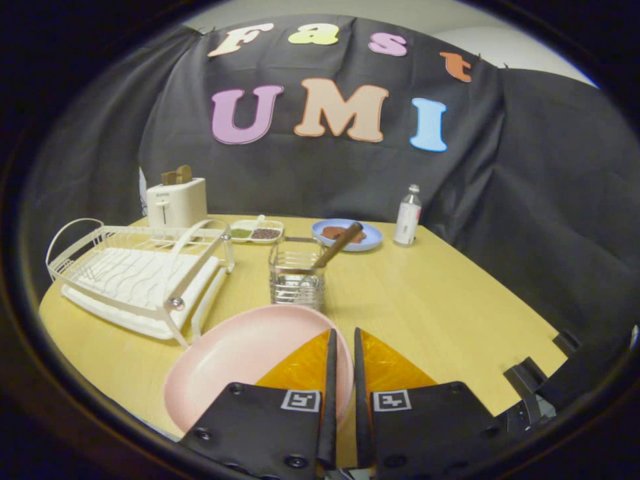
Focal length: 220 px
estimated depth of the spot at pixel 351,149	79 centimeters
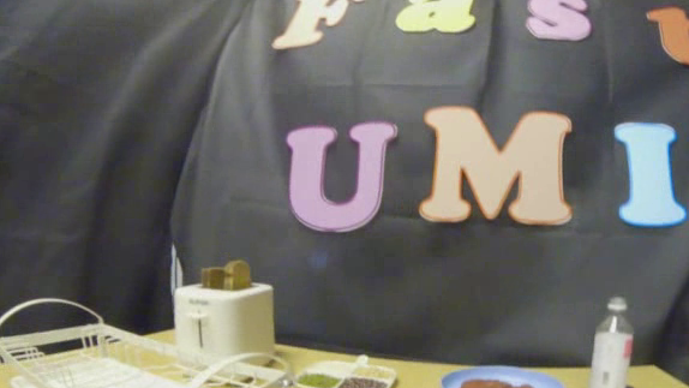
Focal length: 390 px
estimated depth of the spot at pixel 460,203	90 centimeters
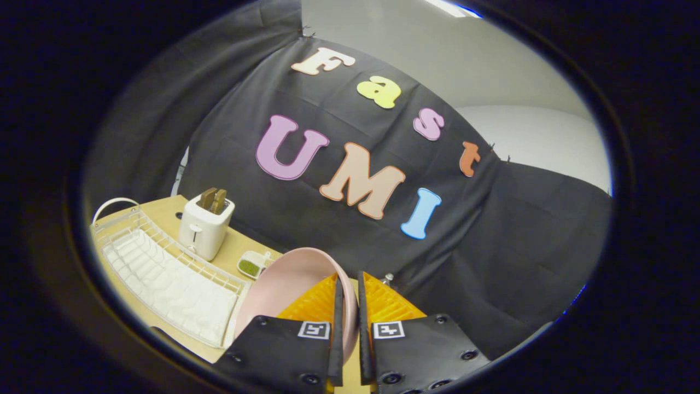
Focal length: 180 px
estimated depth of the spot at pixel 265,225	79 centimeters
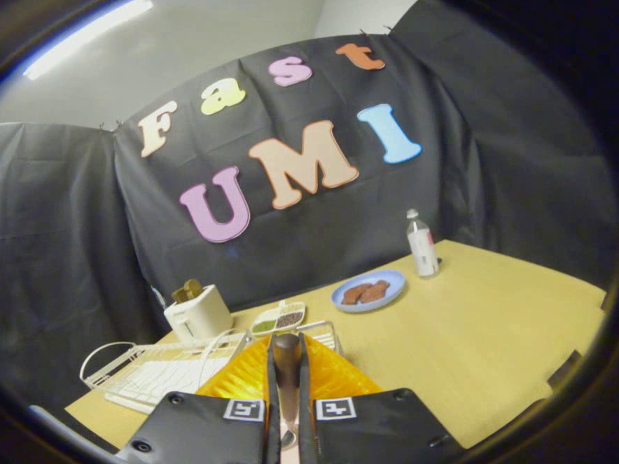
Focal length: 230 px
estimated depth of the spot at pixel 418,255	53 centimeters
